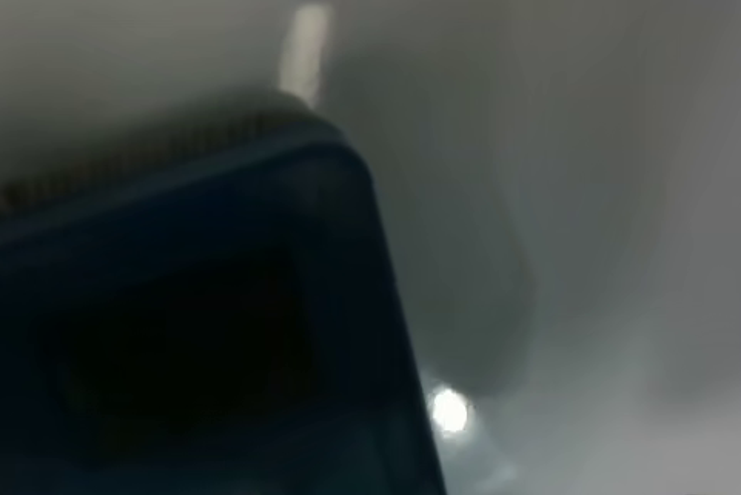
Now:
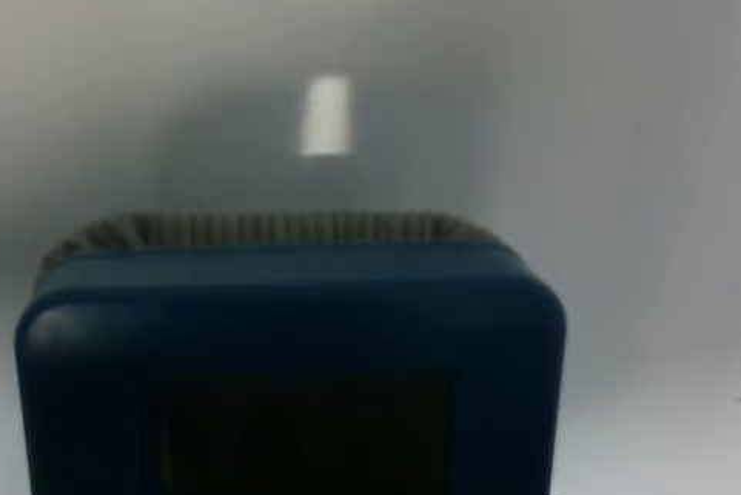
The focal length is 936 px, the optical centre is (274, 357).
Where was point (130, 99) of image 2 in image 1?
out of view
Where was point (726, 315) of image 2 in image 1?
out of view
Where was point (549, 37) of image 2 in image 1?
out of view
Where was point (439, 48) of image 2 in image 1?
out of view
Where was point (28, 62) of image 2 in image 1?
out of view
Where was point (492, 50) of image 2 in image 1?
out of view
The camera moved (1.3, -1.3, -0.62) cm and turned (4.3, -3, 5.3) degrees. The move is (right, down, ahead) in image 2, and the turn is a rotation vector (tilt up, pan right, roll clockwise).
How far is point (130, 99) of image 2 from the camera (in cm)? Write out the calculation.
Same point in image 1: out of view, so can't triangulate
Depth by eye ≈ 14.6 cm
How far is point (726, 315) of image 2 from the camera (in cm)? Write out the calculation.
Same point in image 1: out of view, so can't triangulate
Depth by eye ≈ 17.1 cm
